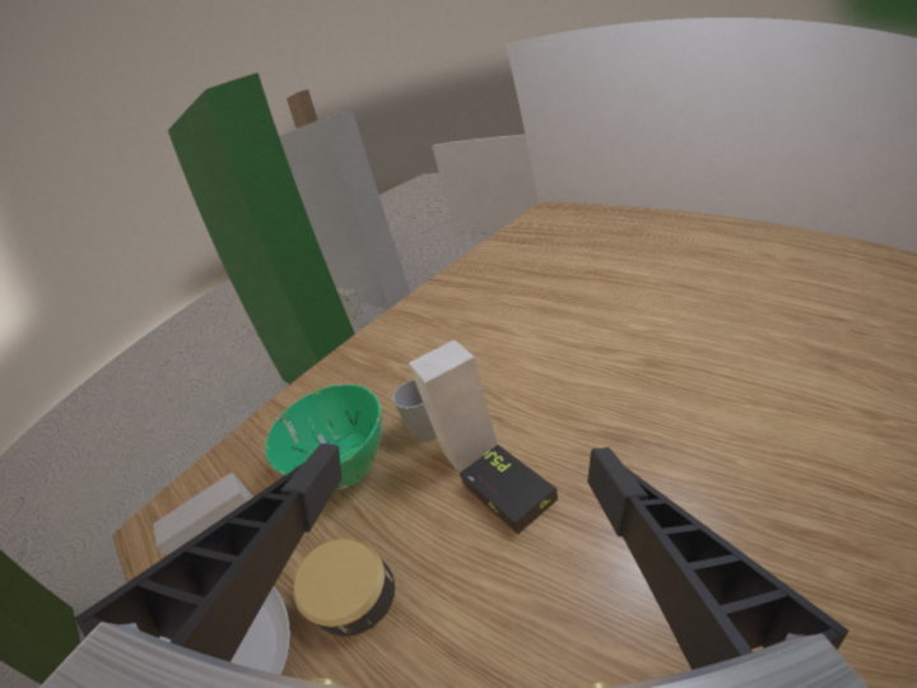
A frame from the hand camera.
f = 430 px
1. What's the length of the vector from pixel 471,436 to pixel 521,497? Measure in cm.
8.0 cm
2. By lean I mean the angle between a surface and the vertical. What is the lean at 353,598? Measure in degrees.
90 degrees
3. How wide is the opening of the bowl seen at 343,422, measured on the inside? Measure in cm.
13.1 cm
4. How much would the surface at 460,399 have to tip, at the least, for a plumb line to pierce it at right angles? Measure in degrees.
90 degrees
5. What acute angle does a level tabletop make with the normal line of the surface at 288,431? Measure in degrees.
21 degrees
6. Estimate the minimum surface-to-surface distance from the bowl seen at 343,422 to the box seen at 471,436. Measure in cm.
4.9 cm
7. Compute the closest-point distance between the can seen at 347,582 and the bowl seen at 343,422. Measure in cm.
6.1 cm
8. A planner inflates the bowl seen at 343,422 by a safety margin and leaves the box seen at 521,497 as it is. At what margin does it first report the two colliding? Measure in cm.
8.8 cm
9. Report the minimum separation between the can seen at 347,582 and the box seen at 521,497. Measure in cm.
10.5 cm
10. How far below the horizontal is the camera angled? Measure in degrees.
33 degrees
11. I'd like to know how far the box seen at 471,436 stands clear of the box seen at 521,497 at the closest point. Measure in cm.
1.0 cm
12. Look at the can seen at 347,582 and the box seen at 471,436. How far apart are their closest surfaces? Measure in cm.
11.7 cm
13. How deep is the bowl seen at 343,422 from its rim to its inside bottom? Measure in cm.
5.4 cm
